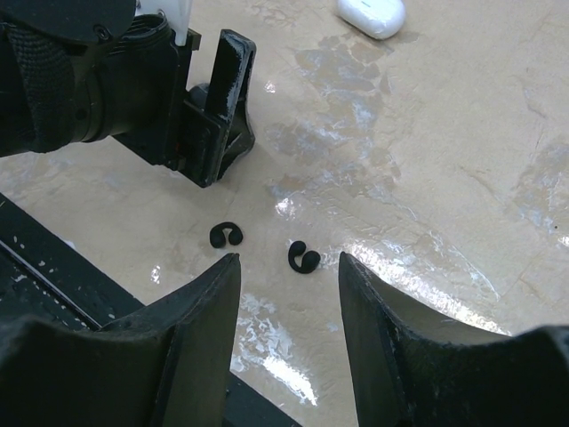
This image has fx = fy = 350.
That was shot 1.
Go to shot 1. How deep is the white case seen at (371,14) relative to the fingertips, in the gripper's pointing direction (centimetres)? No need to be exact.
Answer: roughly 25 centimetres
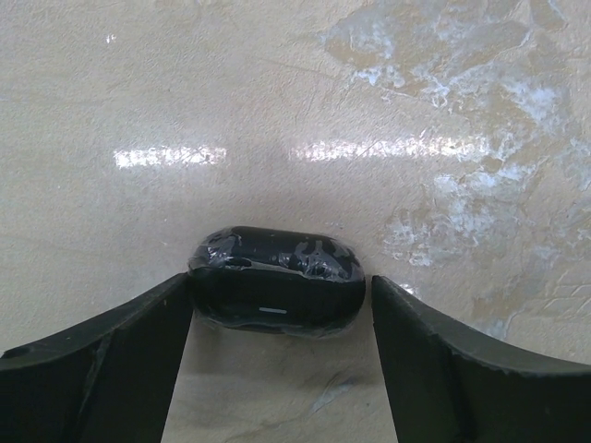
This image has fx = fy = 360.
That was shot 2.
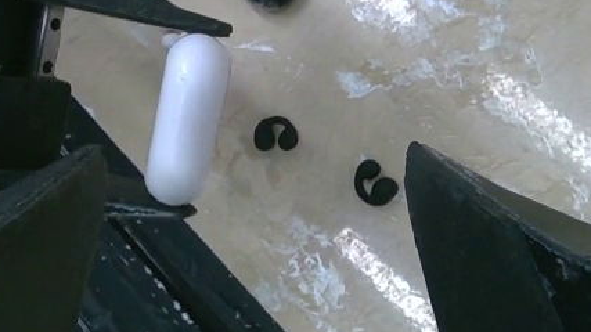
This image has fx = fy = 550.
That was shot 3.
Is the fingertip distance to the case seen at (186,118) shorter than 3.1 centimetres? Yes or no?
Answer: no
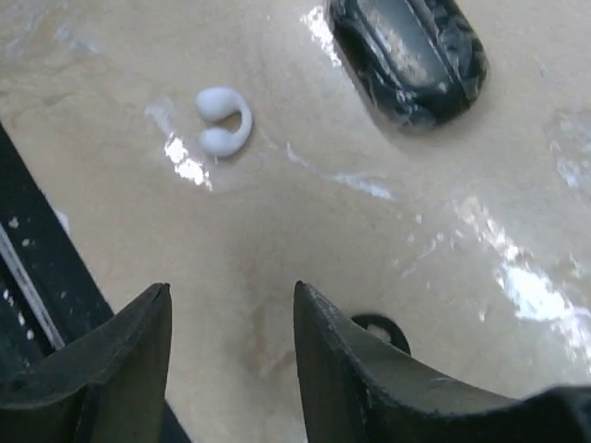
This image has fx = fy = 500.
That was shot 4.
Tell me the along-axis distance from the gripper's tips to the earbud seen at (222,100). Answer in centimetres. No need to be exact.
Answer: roughly 9 centimetres
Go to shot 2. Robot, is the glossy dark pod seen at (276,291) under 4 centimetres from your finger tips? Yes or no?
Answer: yes
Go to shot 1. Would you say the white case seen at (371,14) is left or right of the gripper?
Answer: right
